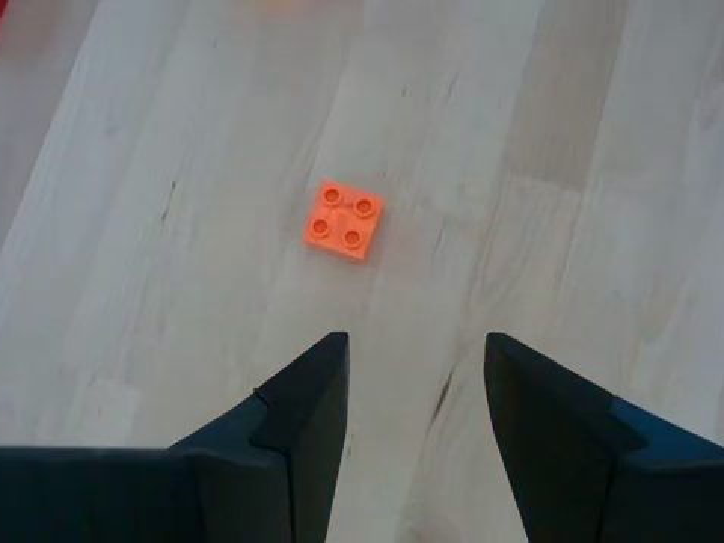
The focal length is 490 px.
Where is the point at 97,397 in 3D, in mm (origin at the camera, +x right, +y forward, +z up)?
(-131, 240, -62)

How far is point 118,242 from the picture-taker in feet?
0.82

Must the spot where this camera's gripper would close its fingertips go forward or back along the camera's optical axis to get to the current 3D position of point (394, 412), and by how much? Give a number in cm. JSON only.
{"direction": "forward", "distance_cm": 13.2}

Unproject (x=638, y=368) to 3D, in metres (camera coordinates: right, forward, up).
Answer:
(0.141, 0.245, -0.050)

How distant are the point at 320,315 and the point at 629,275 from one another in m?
0.16

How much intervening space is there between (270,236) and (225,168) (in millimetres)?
44

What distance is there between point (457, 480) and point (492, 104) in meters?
0.20

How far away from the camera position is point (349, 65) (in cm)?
26.5

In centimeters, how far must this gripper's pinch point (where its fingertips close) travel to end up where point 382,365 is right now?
13.8

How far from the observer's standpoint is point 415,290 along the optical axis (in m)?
0.25

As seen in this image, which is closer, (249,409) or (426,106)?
(249,409)

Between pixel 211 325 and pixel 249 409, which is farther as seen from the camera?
pixel 211 325

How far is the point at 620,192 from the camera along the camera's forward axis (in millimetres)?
257

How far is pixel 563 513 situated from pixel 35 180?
28.5cm

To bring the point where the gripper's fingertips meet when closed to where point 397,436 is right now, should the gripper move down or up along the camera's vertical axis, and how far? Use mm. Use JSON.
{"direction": "down", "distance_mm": 61}

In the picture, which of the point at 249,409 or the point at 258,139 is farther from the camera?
the point at 258,139

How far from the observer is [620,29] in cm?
26.9

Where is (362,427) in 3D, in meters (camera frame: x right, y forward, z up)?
(0.001, 0.240, -0.077)

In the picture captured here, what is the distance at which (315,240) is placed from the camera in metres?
0.23

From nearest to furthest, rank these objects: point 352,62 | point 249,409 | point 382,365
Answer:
point 249,409
point 382,365
point 352,62

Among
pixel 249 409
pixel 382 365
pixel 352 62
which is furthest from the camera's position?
pixel 352 62

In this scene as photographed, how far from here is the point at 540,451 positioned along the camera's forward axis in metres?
0.08

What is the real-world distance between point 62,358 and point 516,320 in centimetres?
22.9

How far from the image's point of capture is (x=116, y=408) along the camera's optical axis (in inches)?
9.44

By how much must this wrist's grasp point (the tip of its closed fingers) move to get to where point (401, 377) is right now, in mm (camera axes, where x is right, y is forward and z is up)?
(9, 134, -33)

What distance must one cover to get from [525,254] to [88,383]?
0.23 m

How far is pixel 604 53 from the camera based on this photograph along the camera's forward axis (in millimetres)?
267
